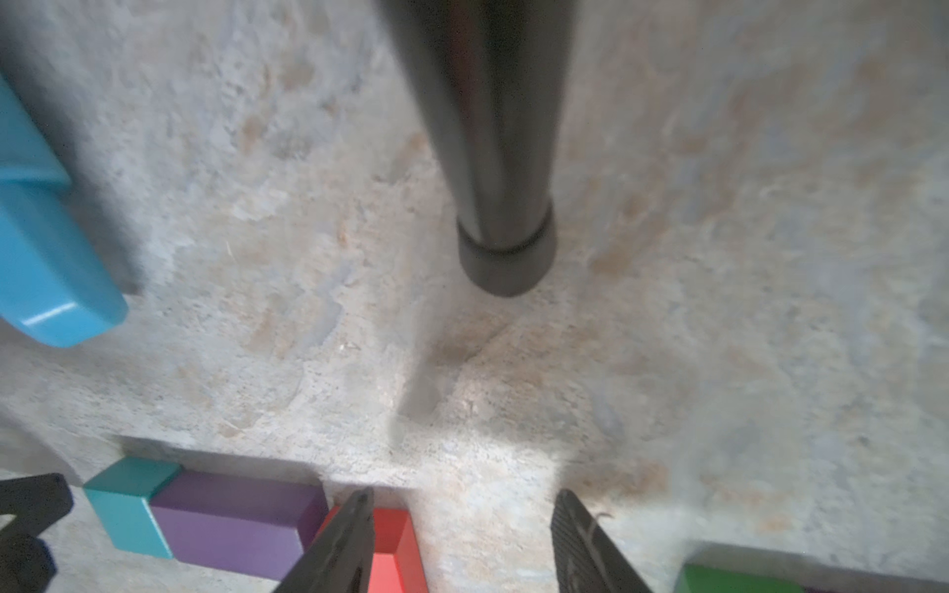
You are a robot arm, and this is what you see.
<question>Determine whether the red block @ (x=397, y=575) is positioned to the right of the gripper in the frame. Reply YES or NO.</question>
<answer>NO.</answer>
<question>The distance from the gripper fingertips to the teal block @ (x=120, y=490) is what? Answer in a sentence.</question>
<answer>I estimate 12.7 cm.</answer>
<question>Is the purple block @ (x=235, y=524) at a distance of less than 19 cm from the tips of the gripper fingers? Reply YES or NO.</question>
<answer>YES.</answer>
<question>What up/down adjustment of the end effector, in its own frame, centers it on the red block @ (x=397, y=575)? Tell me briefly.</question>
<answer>About 2.7 cm down.</answer>
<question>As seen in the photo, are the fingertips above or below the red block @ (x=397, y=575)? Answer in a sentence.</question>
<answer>The fingertips appear above the red block @ (x=397, y=575) in the photo.</answer>
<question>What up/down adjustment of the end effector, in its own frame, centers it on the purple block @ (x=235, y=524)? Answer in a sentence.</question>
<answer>Go 2.1 cm down.</answer>
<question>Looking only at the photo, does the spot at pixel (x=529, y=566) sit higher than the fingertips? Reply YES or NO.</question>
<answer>NO.</answer>
